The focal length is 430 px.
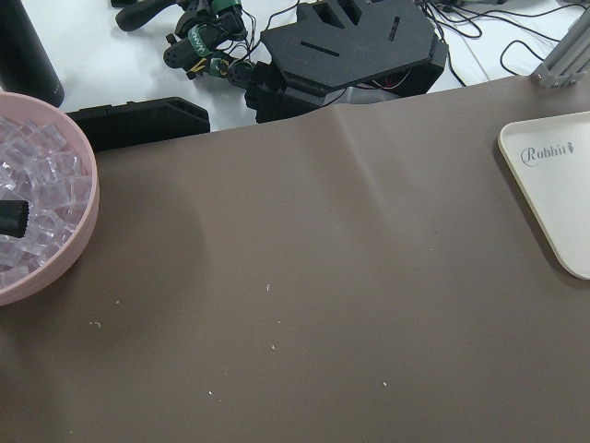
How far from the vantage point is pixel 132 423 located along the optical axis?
37.3cm

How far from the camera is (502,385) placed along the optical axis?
42.9 cm

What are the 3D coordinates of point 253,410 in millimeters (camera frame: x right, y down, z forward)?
(-38, 169, 390)

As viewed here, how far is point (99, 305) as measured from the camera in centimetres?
41.1

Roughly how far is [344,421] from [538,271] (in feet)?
0.92

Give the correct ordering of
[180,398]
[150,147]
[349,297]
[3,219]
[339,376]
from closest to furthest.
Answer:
1. [3,219]
2. [180,398]
3. [339,376]
4. [349,297]
5. [150,147]

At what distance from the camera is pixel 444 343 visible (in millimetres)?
439

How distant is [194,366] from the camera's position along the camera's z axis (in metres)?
0.40

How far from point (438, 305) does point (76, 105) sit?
0.56m

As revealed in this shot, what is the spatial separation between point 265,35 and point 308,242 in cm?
29.0

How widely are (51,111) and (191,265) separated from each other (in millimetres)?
191

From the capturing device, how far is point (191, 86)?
0.67 m

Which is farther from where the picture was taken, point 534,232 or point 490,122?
point 490,122

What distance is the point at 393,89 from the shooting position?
696 millimetres

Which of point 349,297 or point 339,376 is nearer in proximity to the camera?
point 339,376

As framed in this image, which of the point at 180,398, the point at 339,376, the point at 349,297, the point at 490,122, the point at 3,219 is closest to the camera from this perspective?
the point at 3,219

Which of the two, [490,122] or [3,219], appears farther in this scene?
[490,122]

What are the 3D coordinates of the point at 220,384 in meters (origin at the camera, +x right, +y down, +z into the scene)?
(-0.069, 0.148, 0.395)

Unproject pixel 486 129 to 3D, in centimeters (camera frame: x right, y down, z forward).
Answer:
(25.2, -12.5, 56.7)

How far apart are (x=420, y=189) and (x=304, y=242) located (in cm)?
16.0

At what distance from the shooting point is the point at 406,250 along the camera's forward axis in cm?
47.7

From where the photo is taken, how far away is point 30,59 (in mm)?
537

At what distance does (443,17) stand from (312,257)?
63.1cm
